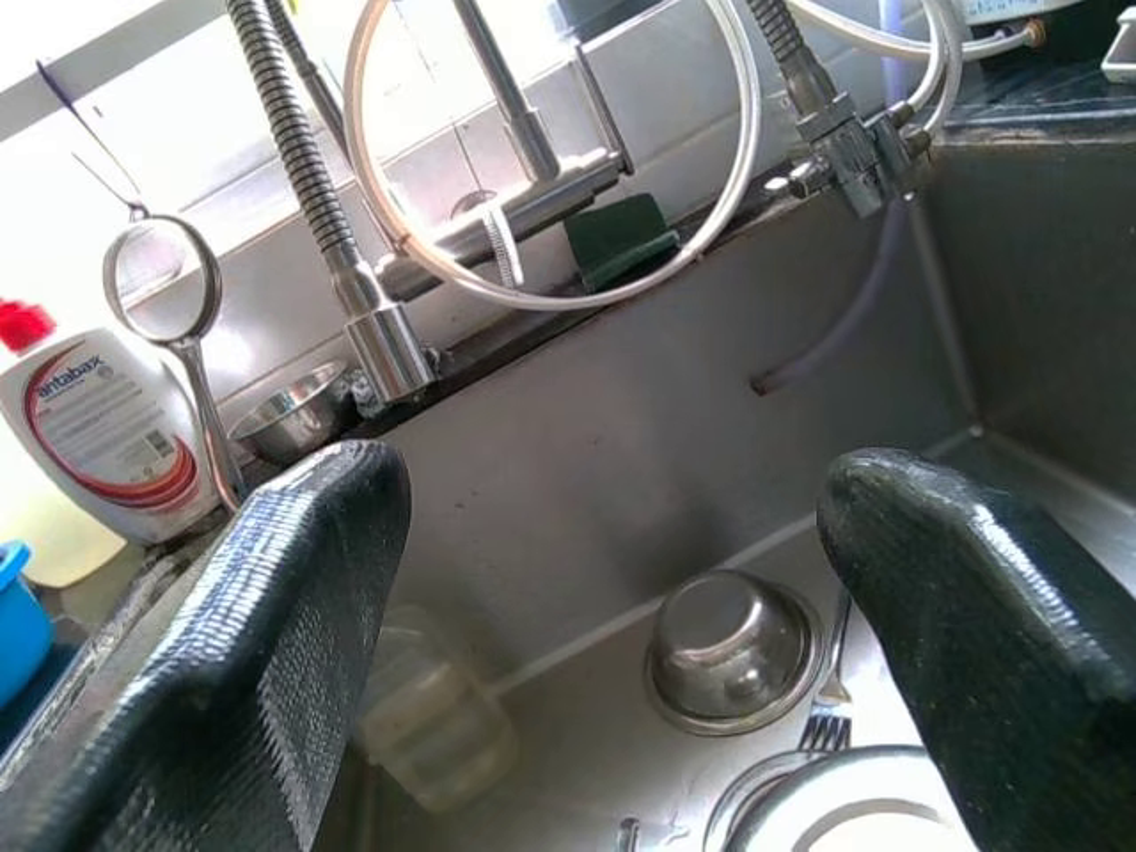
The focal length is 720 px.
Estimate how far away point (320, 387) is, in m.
0.47
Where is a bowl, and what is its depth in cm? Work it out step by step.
Location: (309, 412)
Opposite edges: (247, 449), (349, 389)
Span in the image = √((349 - 247)² + (449 - 389)²) = 118 px
Real span ≈ 7.3 cm
Distance from the camera = focal length · real span / span in the image = 720 · 7.3 / 118 = 44.5 cm
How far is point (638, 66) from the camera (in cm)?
45.2
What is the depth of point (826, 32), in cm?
39.3
